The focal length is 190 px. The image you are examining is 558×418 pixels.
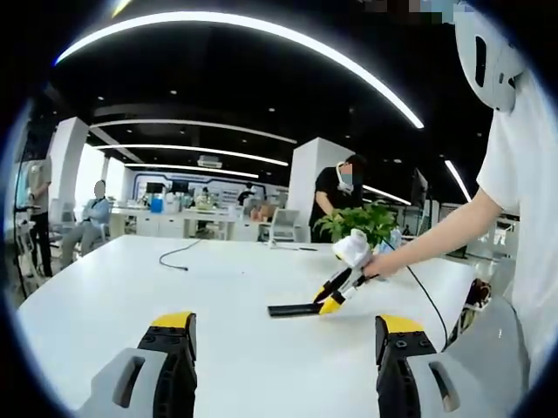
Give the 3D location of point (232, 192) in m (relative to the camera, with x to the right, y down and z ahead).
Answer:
(-1.554, -0.952, 4.880)

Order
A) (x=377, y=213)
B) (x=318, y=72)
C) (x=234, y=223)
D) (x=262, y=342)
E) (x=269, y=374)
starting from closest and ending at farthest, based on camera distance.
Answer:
(x=269, y=374) → (x=262, y=342) → (x=377, y=213) → (x=318, y=72) → (x=234, y=223)

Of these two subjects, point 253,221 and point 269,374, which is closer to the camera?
point 269,374

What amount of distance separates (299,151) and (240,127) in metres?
1.356

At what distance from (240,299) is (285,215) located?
251.7 cm

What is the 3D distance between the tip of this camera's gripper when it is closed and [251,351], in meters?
0.214

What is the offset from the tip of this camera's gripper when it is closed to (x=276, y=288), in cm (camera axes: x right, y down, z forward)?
(-3.3, 13.8, 41.2)

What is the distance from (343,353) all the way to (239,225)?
8.526 ft

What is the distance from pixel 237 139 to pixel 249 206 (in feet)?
5.742

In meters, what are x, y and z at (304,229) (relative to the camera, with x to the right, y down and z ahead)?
(0.270, 0.051, 3.081)

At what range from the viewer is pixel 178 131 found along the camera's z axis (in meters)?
3.119

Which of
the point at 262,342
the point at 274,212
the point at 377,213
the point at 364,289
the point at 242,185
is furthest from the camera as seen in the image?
the point at 242,185

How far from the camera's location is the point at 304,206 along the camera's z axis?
3.319m

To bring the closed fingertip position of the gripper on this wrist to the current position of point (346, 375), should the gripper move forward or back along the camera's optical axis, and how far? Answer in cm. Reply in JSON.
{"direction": "forward", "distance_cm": 8.1}

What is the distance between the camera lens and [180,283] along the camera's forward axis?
0.448m

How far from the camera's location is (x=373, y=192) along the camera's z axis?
4636 millimetres

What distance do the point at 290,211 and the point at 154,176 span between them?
4.294 metres

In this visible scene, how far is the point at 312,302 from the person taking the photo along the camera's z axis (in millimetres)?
466

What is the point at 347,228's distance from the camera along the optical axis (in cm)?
79.7

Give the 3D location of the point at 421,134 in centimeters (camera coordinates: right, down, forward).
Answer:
(218.2, -151.1, 215.7)

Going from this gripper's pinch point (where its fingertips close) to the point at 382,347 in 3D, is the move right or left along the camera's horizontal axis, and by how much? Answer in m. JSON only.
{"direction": "right", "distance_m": 0.054}

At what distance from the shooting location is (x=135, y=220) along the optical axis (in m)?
2.160

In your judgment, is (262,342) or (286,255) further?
(286,255)

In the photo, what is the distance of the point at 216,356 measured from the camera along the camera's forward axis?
0.733 ft

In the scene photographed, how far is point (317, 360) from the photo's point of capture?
24.5 cm

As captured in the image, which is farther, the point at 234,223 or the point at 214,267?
the point at 234,223

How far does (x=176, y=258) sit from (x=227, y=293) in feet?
1.169
